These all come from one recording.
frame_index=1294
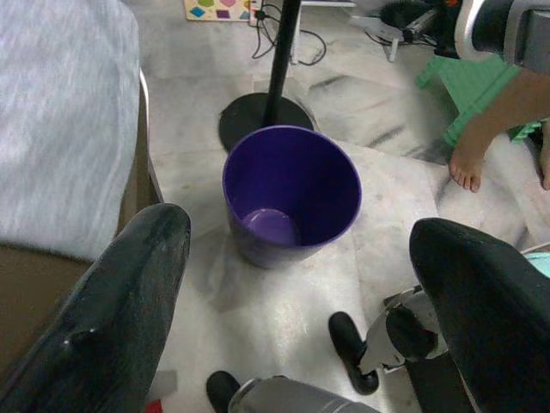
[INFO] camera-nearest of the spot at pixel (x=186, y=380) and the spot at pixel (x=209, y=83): spot at pixel (x=186, y=380)
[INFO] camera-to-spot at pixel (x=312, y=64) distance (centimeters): 118.6
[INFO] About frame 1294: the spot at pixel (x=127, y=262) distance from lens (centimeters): 6.8
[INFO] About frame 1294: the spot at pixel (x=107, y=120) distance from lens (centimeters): 22.0
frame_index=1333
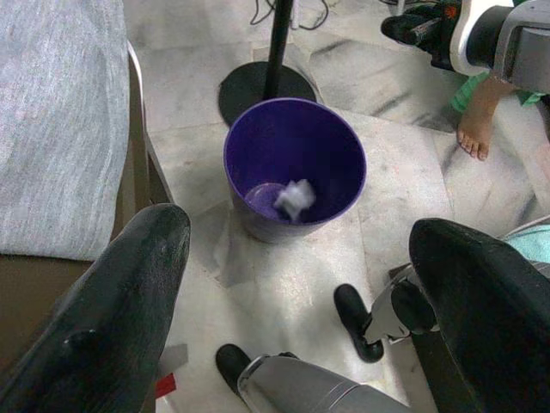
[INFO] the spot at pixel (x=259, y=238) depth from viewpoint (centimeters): 81.5
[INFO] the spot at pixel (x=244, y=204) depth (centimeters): 59.1
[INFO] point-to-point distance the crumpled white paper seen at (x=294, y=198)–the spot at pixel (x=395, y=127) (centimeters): 43.3
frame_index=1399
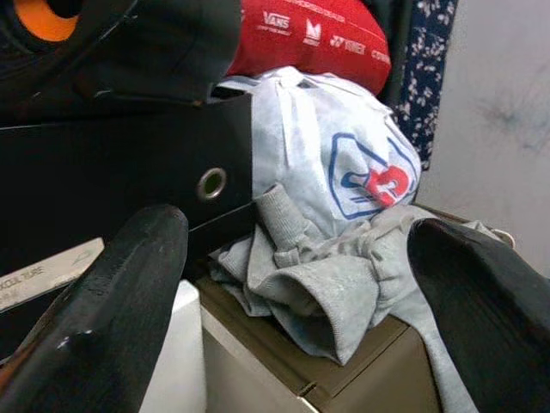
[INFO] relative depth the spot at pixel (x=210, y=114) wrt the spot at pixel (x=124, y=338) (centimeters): 16.7
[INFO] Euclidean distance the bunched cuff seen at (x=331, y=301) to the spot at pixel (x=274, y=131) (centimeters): 19.7
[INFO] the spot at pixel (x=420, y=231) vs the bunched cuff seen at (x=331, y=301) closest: spot at pixel (x=420, y=231)
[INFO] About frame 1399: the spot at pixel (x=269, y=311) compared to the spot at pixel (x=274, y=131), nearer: spot at pixel (x=269, y=311)
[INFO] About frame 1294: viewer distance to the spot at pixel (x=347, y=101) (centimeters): 114.9
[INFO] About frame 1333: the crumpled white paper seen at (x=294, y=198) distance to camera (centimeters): 85.0
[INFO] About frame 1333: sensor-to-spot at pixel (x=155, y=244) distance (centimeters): 7.5
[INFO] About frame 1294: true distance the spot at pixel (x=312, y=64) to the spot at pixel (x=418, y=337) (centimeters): 95.9
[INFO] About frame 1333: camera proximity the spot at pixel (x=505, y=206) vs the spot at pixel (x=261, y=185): spot at pixel (x=261, y=185)
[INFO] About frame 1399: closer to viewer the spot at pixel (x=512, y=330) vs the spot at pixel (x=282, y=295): spot at pixel (x=512, y=330)
